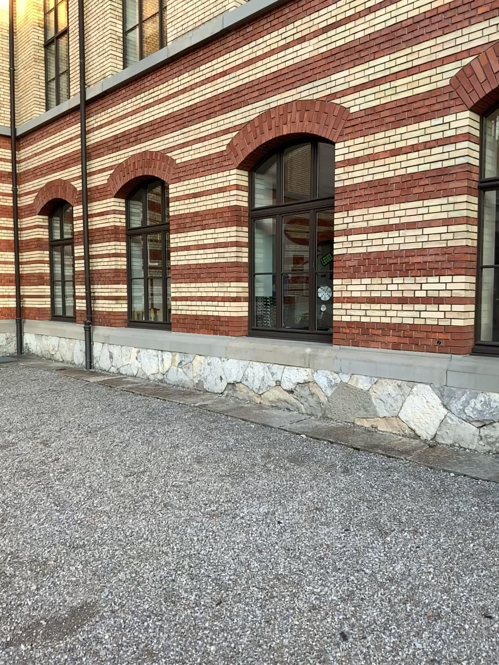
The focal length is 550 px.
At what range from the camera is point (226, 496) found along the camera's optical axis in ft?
13.7

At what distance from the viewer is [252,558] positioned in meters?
3.21

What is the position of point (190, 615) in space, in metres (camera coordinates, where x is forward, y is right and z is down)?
(2.66, -0.28, 1.40)

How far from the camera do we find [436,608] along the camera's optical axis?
2725 millimetres

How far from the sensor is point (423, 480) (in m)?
4.47

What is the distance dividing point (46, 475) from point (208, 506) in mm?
1459

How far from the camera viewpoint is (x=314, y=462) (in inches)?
195

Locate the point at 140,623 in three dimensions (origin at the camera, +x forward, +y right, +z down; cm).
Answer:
(260, -51, 141)

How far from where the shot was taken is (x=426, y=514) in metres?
3.82

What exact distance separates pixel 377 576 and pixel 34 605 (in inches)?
70.4

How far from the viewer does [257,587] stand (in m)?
2.91

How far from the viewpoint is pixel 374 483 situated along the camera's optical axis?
14.5 ft

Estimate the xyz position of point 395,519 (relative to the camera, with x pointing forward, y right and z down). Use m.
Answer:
(3.73, 0.99, 1.32)

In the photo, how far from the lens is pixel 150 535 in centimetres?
353
